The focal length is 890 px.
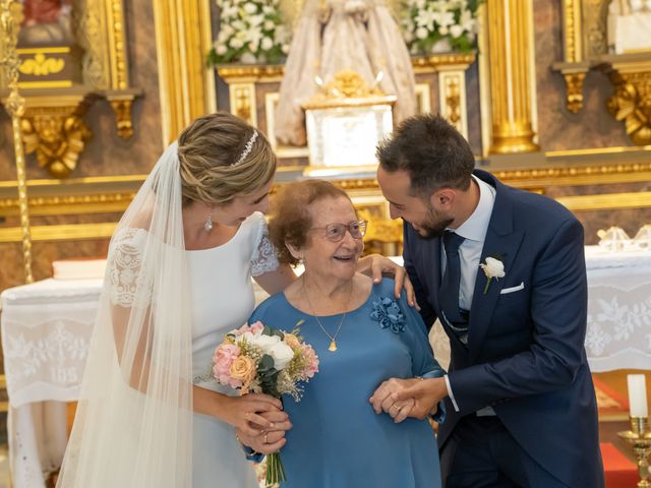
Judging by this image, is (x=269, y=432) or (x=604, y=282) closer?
(x=269, y=432)

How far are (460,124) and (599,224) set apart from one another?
142 centimetres

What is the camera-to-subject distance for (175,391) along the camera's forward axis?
9.34 ft

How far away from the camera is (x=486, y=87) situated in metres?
7.54

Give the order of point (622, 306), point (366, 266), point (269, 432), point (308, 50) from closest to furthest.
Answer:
point (269, 432) < point (366, 266) < point (622, 306) < point (308, 50)

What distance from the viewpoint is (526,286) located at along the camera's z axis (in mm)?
2850

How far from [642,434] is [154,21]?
17.6 feet

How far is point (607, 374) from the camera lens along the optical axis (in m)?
7.08

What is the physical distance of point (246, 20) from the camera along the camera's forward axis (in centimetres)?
729

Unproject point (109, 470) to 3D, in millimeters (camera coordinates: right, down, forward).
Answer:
(-710, 744, 2936)

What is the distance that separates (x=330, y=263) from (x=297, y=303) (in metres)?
0.17

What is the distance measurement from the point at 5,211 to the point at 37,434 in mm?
3089

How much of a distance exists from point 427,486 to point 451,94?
17.0 feet

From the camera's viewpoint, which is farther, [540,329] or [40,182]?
[40,182]

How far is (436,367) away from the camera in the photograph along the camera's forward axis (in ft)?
9.66

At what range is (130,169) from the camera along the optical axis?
762 centimetres

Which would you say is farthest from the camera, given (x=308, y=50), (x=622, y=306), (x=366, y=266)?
(x=308, y=50)

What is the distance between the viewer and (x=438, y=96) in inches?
298

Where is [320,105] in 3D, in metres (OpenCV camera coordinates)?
(-0.03, -1.01, 6.48)

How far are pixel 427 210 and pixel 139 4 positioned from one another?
5366 mm

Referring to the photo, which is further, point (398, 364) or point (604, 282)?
point (604, 282)

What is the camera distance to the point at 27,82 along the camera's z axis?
7.06 metres

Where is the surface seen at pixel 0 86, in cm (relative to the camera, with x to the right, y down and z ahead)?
(-269, -130, 739)
